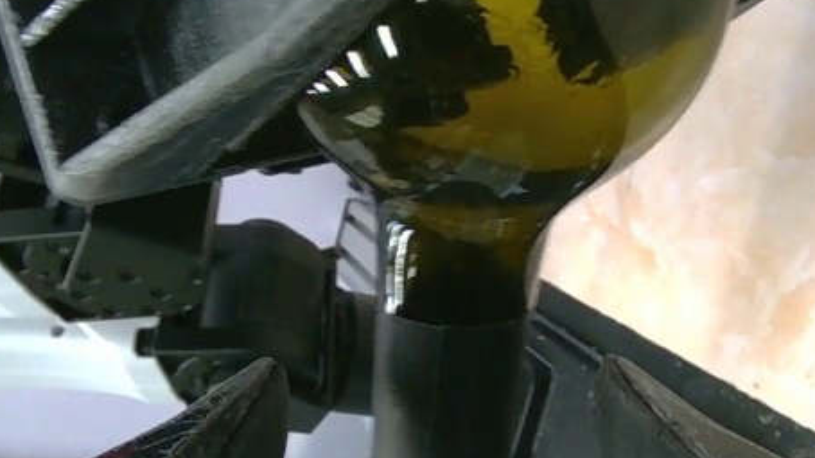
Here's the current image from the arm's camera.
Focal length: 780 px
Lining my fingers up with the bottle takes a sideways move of 1.1 centimetres right.
